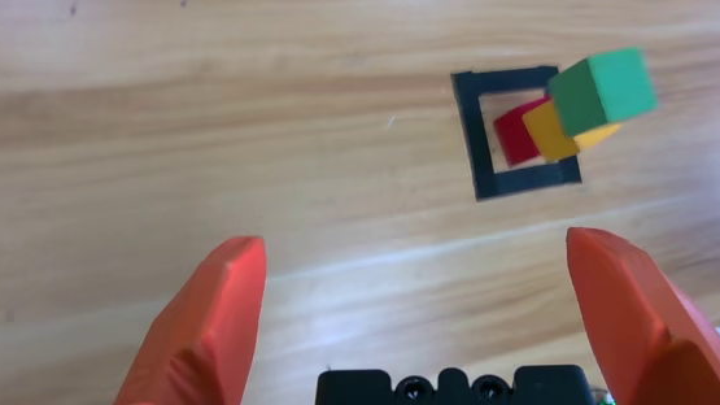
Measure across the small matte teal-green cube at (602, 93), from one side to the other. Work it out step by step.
Actual size: about 4.1 cm
Edge pixels: (590, 56), (612, 123)
Size in pixels = sqrt((612 - 590)^2 + (123 - 56)^2) = 71 px
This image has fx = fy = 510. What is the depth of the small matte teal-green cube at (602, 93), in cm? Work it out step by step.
Distance = focal length * actual size / size in pixels = 510 * 4.1 / 71 = 29.5 cm
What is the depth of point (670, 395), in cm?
10.0
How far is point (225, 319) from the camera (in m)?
0.106
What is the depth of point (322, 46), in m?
0.372
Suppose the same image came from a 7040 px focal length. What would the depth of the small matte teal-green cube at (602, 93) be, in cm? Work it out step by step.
Distance = focal length * actual size / size in pixels = 7040 * 4.1 / 71 = 406.5 cm
